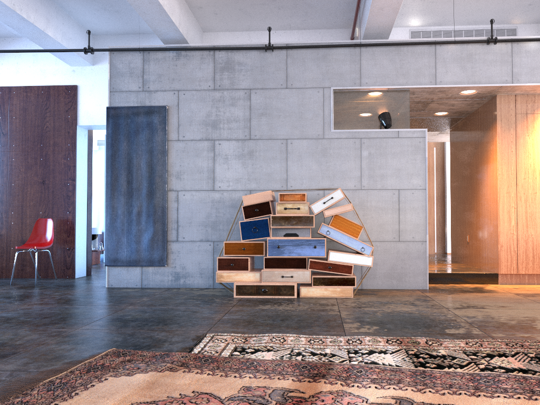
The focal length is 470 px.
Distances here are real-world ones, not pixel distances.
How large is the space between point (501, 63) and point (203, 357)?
5535 millimetres

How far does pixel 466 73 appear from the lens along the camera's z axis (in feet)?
20.5

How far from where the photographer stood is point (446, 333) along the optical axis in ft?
12.1

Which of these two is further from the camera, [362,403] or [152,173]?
[152,173]

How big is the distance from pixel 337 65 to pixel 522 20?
3.14 metres

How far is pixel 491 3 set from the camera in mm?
6565

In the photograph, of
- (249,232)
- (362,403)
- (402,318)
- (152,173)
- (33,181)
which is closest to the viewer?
(362,403)

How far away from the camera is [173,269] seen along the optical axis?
6410mm

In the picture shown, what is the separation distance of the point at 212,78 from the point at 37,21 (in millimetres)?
2357

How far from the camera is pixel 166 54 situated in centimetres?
649

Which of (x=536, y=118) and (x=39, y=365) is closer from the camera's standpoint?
(x=39, y=365)

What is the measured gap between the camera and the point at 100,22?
7.18 meters

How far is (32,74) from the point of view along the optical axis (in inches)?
303

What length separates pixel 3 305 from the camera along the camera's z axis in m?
5.01

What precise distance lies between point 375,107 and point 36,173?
5504 millimetres

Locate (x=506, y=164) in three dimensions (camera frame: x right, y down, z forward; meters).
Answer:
(3.09, -0.69, 6.66)

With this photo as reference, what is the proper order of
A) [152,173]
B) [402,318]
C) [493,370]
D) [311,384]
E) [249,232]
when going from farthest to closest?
[152,173], [249,232], [402,318], [493,370], [311,384]

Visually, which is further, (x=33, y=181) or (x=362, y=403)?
(x=33, y=181)

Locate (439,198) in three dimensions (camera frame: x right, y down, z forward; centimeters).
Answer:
(353, -34, 1107)

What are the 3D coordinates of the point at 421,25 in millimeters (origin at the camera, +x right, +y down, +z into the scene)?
(2053, -2921, 7289)

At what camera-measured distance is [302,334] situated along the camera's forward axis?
366 centimetres

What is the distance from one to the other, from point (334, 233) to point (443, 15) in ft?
12.8

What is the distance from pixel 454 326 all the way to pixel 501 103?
406 cm
